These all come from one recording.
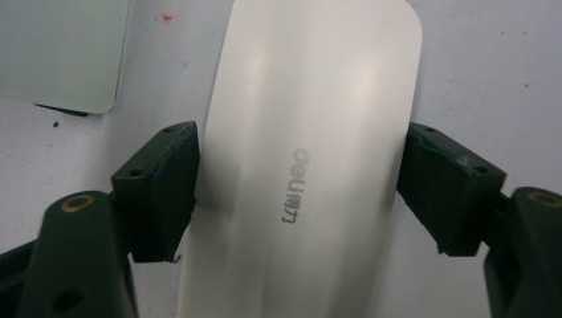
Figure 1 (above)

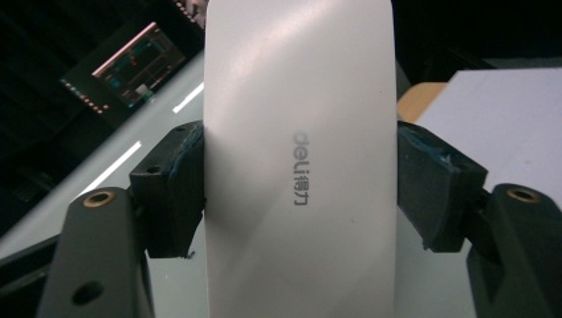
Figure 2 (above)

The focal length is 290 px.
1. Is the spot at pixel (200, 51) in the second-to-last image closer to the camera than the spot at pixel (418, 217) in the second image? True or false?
false
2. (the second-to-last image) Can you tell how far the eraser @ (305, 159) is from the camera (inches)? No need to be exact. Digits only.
4
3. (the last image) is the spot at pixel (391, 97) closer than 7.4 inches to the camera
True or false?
true
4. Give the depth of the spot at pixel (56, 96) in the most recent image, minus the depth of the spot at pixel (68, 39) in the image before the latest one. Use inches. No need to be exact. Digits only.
53
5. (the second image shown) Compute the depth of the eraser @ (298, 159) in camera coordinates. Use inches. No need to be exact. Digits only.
4
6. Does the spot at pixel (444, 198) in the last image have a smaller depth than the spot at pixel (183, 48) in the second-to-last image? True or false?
true
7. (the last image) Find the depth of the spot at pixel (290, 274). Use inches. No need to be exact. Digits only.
4
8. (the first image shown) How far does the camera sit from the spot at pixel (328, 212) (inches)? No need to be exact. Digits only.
4
